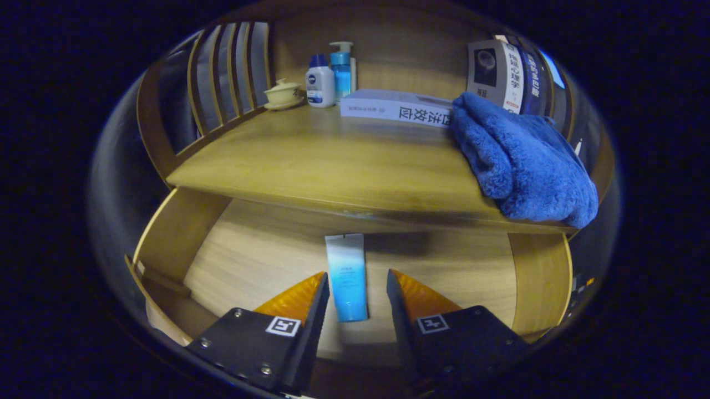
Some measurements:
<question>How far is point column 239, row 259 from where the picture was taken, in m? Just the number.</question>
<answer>0.191</answer>
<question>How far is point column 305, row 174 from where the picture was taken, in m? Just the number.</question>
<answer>0.133</answer>
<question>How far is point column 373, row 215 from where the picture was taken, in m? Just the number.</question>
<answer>0.111</answer>
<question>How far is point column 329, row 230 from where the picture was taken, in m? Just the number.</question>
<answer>0.225</answer>
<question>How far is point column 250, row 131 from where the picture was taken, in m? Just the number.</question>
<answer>0.221</answer>
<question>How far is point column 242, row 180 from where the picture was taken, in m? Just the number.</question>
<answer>0.130</answer>
